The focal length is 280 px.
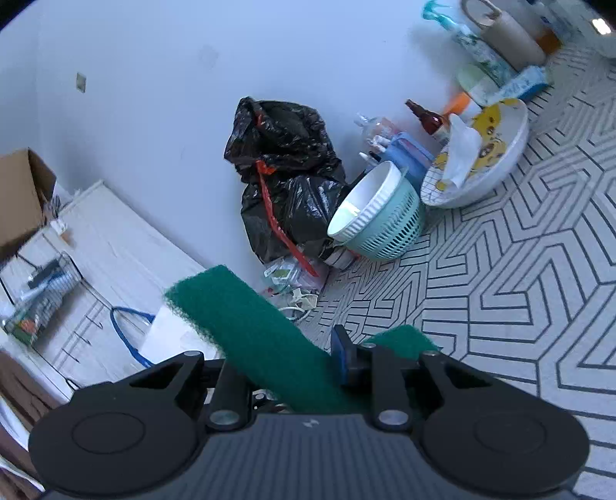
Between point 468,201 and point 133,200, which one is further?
point 133,200

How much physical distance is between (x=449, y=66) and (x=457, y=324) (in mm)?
485

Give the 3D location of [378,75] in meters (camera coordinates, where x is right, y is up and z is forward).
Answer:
(0.137, 0.377, 0.467)

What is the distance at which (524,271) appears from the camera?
7.15 inches

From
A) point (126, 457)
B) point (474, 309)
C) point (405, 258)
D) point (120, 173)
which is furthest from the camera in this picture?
point (120, 173)

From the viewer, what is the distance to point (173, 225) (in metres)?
1.052

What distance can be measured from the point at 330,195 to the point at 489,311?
1.337ft

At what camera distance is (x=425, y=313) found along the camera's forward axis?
10.93 inches

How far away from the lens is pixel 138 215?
108.6 centimetres

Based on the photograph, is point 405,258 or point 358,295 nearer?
point 405,258

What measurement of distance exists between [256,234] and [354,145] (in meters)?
0.308

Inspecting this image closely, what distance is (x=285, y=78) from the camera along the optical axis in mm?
533

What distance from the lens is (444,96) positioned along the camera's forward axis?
447mm

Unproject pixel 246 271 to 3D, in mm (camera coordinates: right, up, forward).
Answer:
(-235, -20, 1066)

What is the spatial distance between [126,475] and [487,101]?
0.600 metres

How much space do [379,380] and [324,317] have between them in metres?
0.490

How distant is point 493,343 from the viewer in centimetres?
17.3

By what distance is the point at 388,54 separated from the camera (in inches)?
16.96

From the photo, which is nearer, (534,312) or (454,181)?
(534,312)

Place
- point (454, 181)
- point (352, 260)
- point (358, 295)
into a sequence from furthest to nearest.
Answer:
point (352, 260)
point (358, 295)
point (454, 181)

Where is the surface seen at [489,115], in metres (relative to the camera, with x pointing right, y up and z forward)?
(0.276, 0.231, 0.333)

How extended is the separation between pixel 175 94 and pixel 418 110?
64.9 cm

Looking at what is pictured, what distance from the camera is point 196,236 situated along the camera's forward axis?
1039 mm
